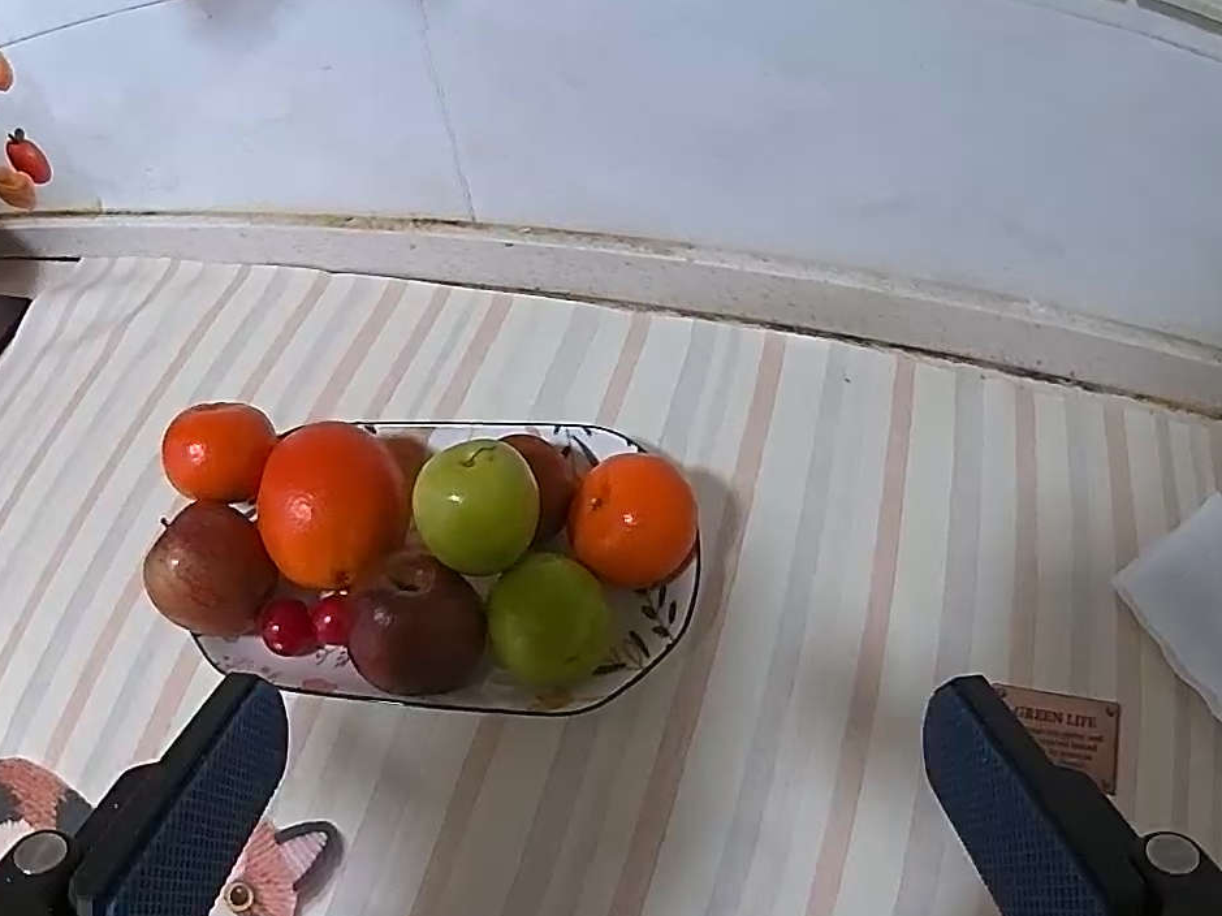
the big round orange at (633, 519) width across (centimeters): 6
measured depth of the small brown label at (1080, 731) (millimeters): 329
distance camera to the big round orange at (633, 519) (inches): 14
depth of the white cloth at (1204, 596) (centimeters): 34
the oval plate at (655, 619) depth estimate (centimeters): 37
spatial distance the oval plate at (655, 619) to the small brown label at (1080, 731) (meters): 0.22
